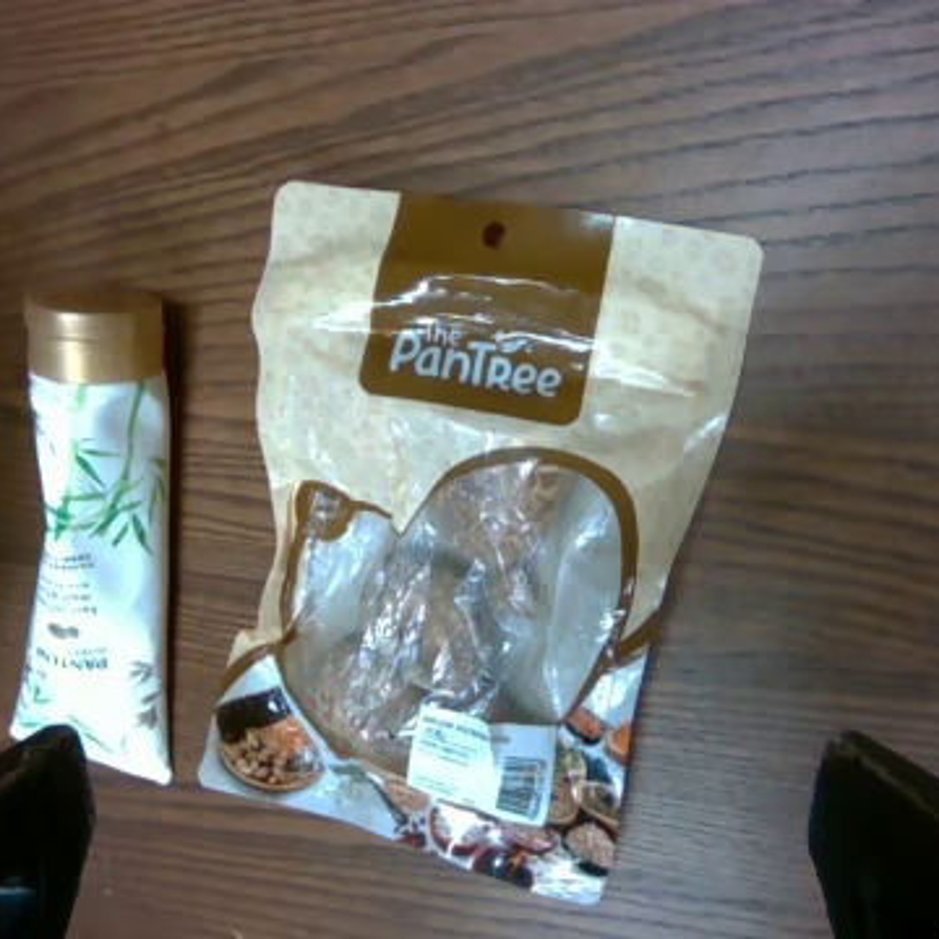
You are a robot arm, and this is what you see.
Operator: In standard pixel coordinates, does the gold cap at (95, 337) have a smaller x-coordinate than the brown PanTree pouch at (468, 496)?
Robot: Yes
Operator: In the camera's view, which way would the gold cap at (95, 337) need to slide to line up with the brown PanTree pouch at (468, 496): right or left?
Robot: Right
